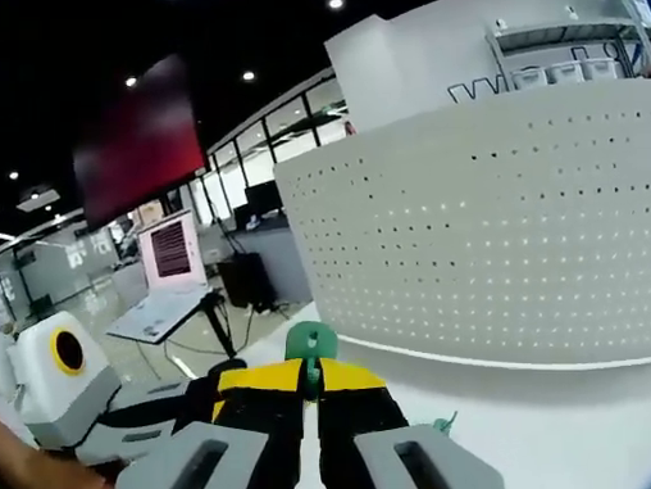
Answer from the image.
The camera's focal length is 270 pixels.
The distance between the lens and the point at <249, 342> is two hundred ten centimetres.
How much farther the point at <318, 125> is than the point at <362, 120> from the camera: one hundred fifteen centimetres.
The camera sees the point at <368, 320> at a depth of forty-eight centimetres.
